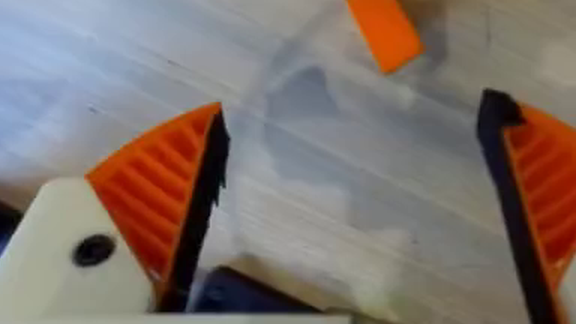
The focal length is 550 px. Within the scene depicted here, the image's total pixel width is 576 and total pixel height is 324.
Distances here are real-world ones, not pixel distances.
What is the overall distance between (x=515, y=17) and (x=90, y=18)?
0.816ft

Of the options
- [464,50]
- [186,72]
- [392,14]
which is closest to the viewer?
[392,14]

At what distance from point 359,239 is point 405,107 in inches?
3.42

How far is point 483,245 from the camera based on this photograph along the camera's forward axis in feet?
1.073

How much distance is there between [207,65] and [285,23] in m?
0.054

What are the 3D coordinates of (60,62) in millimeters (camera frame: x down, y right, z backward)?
(-62, -138, -346)

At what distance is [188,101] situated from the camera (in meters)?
0.337

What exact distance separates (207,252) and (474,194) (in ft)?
0.557

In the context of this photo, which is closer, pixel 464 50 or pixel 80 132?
pixel 464 50

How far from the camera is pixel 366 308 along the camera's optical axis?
351mm

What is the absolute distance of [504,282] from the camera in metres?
0.331

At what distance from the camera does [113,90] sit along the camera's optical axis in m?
0.345

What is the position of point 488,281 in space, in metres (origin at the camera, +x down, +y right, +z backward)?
(0.073, 0.122, -0.333)

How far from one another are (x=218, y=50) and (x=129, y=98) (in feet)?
0.208

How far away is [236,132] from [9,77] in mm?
146

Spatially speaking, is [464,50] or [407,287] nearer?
[464,50]

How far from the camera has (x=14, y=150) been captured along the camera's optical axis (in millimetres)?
366

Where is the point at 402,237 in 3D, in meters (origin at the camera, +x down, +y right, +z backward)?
(0.046, 0.070, -0.335)

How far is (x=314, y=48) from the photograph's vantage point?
31.6 centimetres

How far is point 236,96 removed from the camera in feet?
1.086

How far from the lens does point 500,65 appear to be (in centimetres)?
29.8

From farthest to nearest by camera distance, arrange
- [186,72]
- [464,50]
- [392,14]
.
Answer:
1. [186,72]
2. [464,50]
3. [392,14]

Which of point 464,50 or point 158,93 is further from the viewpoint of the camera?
point 158,93
